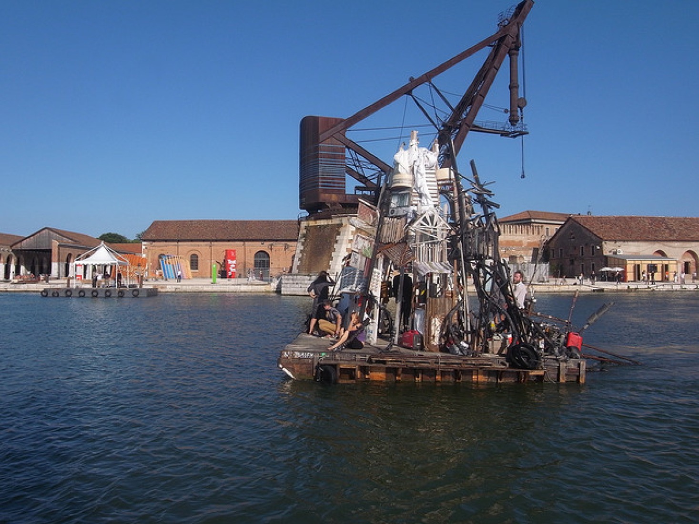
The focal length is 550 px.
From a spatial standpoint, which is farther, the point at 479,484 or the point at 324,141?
the point at 324,141

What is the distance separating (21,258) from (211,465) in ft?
237

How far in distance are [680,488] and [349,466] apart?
4.68 metres

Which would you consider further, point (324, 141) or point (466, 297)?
point (324, 141)

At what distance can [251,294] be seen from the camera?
161 feet

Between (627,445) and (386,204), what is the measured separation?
8876 mm

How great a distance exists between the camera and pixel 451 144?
13586 millimetres

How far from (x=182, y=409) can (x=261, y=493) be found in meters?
4.41

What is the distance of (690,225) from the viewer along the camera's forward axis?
64.8 m

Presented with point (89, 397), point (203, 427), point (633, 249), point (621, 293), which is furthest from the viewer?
point (633, 249)

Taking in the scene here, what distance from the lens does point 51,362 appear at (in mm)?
15898

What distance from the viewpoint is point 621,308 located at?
34344 mm

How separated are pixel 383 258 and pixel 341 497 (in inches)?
321

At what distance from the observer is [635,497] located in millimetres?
7344

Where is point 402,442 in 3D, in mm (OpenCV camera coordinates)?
(906, 3071, 9266)

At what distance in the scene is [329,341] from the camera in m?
14.6

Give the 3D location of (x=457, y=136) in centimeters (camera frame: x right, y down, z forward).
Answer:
(795, -927, 4028)

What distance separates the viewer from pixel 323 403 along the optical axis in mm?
11539

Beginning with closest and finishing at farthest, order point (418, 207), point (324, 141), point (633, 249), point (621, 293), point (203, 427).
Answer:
1. point (203, 427)
2. point (418, 207)
3. point (324, 141)
4. point (621, 293)
5. point (633, 249)

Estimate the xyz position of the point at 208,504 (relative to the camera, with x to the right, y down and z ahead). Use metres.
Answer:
(-1.82, 3.13, 7.04)

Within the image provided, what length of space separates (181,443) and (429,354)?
614 cm

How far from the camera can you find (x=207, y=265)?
72.5 m

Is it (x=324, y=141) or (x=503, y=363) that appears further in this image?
(x=324, y=141)
